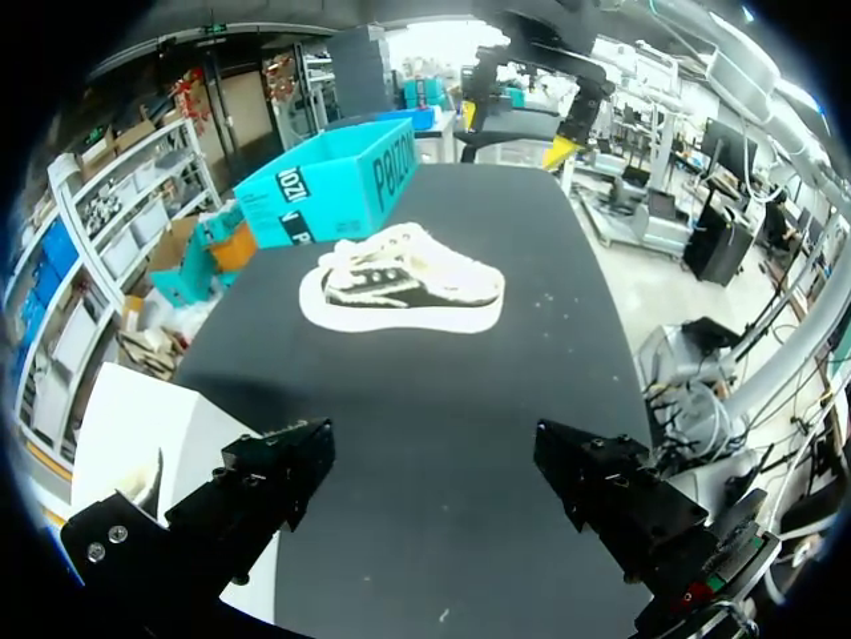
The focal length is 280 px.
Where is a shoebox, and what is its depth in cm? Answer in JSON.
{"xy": [335, 187], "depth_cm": 39.5}
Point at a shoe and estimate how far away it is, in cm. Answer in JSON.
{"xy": [396, 278], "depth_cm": 27.8}
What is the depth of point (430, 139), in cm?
118.6
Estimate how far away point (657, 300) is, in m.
1.314
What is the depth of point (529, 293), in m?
0.364
